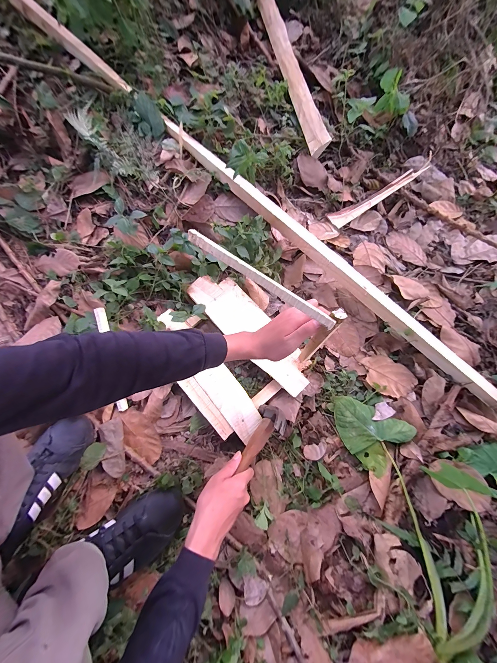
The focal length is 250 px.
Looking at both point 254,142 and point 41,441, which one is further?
point 254,142

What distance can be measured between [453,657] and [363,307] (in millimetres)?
578

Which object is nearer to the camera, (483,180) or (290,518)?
(290,518)

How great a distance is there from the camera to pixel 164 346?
0.34m

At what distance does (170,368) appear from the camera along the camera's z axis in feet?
1.12

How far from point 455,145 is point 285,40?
601mm

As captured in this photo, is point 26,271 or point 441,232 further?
point 441,232

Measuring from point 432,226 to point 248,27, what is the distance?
2.656ft

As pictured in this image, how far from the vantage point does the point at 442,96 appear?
2.170 feet

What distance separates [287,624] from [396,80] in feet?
3.54

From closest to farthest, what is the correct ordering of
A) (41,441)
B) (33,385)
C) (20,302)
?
(33,385) → (41,441) → (20,302)

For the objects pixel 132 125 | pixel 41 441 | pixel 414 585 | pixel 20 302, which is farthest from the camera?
pixel 132 125

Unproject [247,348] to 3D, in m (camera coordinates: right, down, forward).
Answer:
(-0.001, 0.028, 0.402)

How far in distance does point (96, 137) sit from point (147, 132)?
0.414ft

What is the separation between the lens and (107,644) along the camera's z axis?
0.40 m

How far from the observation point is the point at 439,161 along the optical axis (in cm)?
74.3

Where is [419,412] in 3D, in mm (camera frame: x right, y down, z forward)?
(370, 175, 541)

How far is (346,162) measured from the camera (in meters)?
0.69

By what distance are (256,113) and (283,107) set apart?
0.08 metres

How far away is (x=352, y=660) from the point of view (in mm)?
363

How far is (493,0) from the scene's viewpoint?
0.61m

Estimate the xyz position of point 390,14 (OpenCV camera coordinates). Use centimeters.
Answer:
(41.3, -92.4, 72.8)

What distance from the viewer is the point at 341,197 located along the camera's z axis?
0.67 meters
